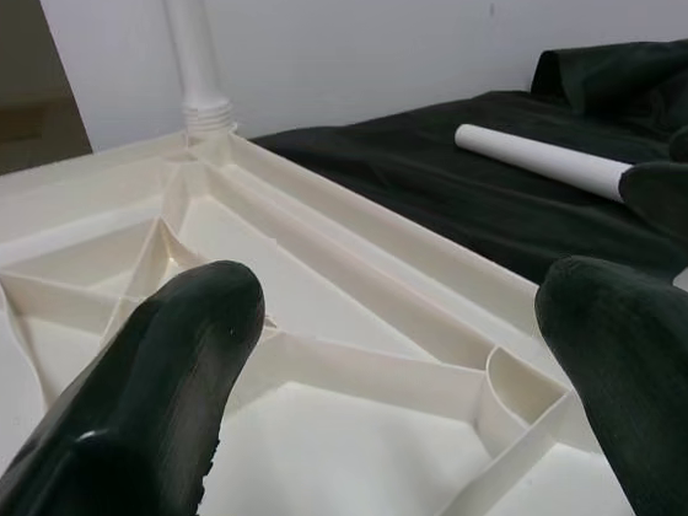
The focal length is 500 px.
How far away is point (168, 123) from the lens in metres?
0.514

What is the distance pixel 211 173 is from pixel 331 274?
17.2 centimetres

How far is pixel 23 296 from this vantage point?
31.3cm

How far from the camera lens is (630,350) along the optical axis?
7.1cm

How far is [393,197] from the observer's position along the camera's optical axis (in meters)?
0.462

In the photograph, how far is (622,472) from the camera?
0.241 ft

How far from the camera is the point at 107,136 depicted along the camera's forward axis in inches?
19.58

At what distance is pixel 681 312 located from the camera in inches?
2.66

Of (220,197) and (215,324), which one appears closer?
(215,324)

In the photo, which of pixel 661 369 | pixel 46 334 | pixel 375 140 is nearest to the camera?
pixel 661 369

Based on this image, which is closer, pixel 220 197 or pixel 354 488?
pixel 354 488

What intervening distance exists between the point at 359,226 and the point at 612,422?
30.6cm

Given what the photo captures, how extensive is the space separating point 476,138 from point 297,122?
0.665 feet

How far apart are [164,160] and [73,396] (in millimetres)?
422

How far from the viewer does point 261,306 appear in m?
0.102

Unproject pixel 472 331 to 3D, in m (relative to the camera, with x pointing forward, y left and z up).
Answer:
(0.273, -0.071, -0.040)

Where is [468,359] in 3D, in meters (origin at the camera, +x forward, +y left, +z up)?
(0.268, -0.068, -0.055)

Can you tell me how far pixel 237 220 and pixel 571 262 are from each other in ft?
1.144

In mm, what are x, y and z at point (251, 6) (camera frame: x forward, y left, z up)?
(504, 93, 253)

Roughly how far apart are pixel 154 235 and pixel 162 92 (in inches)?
8.12

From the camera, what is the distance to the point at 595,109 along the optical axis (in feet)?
2.042

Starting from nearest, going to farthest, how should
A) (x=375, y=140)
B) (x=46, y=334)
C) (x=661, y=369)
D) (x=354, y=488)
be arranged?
1. (x=661, y=369)
2. (x=354, y=488)
3. (x=46, y=334)
4. (x=375, y=140)

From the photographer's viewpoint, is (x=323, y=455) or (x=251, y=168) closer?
(x=323, y=455)
